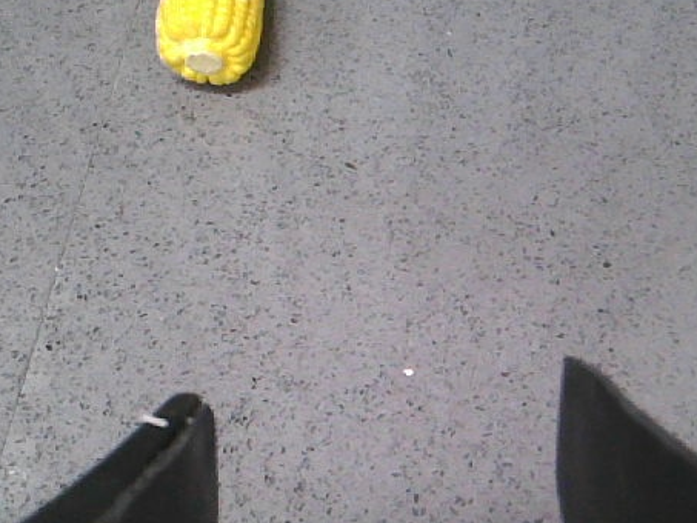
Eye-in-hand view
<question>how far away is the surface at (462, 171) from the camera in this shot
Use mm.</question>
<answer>The camera is 361 mm from the surface at (462, 171).</answer>
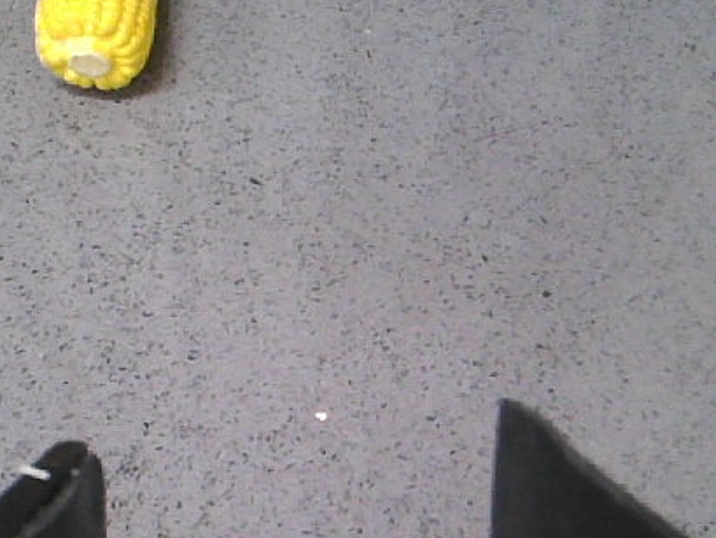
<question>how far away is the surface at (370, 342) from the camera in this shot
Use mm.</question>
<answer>The camera is 321 mm from the surface at (370, 342).</answer>
